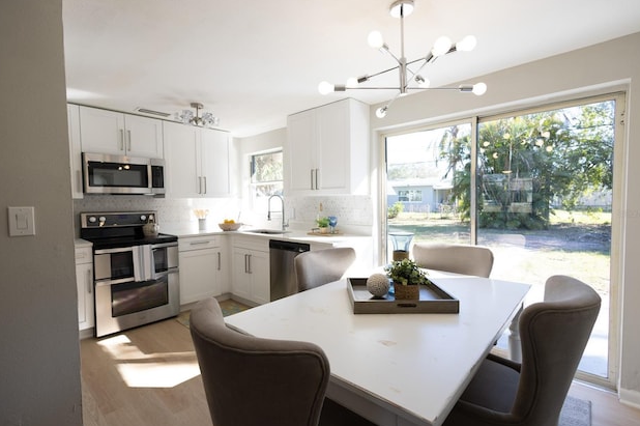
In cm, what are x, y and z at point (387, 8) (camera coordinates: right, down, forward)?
(35, -106, 165)

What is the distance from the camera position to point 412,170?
3.14 m

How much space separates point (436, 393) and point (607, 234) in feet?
7.18

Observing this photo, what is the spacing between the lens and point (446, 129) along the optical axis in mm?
2894

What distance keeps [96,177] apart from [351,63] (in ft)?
8.77

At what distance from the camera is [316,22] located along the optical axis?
179 centimetres

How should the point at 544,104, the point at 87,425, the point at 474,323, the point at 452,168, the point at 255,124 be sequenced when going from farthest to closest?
the point at 255,124 → the point at 452,168 → the point at 544,104 → the point at 87,425 → the point at 474,323

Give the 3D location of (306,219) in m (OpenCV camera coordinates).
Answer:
(-0.18, 0.08, 4.08)

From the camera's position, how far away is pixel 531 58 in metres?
2.24

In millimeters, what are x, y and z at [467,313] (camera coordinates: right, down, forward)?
(616, 419, 1324)

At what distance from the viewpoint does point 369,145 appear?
329 cm

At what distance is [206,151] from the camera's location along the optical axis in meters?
4.06

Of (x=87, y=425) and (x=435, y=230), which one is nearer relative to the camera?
(x=87, y=425)

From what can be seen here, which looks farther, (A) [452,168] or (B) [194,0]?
(A) [452,168]

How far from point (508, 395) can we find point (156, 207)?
3954 millimetres

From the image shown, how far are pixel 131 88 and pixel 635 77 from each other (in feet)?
11.9

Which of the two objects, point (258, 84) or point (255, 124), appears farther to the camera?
point (255, 124)

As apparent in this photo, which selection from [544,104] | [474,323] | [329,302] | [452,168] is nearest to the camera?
[474,323]

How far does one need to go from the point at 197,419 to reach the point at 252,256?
6.38 feet

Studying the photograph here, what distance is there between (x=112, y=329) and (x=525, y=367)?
3321 mm

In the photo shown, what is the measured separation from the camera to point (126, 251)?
304cm

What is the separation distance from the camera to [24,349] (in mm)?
1273

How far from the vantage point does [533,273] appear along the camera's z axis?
248cm
